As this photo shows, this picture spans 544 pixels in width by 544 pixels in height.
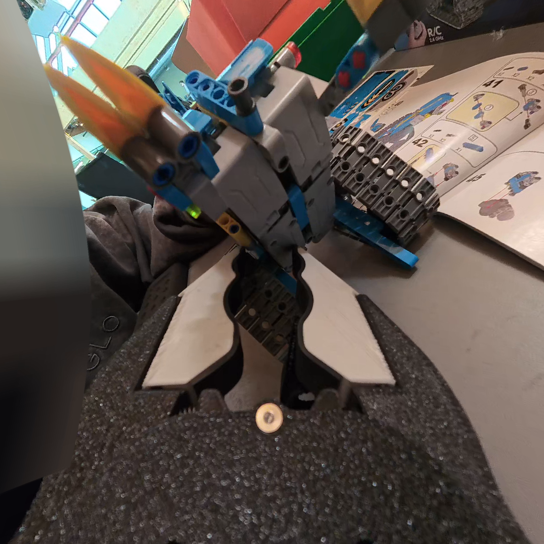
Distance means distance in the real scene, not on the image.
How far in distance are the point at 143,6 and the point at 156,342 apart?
23.280 ft

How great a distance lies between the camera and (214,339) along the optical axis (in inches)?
2.95

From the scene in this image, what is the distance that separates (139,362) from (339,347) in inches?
2.39

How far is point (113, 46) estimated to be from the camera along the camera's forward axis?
4522 mm

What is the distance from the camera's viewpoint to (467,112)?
17.9 cm

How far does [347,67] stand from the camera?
77 millimetres

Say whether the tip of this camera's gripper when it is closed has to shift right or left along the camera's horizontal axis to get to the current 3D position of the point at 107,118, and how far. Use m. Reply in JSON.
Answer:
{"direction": "left", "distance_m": 0.040}

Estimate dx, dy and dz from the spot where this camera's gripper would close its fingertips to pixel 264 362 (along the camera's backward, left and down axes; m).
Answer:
(-0.043, 0.005, 0.093)

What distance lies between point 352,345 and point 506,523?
0.137 ft

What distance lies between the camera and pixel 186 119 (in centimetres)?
8.9

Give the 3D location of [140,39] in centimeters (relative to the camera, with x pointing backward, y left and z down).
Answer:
(-454.0, 261.2, -461.8)

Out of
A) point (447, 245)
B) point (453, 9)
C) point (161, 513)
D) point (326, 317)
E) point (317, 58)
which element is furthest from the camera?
point (317, 58)

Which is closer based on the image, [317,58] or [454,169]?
[454,169]

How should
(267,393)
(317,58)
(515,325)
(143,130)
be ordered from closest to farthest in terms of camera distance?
(143,130) → (515,325) → (267,393) → (317,58)

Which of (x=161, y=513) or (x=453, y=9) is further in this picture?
(x=453, y=9)

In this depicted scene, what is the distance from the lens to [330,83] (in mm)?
84

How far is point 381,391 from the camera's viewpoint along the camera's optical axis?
61mm

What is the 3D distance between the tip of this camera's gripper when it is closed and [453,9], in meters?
0.376

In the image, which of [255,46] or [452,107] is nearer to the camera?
[255,46]

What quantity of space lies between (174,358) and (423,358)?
75 mm

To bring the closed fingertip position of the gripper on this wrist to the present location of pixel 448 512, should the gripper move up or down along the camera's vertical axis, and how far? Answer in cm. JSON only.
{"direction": "down", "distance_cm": 5.6}

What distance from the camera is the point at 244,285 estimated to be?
158 millimetres

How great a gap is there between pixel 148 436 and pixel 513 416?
0.144 metres

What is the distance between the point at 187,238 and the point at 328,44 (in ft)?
1.298

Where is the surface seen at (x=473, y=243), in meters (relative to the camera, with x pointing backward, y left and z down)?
(-0.148, -0.131, -0.018)

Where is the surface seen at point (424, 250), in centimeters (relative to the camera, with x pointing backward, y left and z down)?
(-16.5, -11.0, -1.6)

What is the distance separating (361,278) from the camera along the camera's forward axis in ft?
0.601
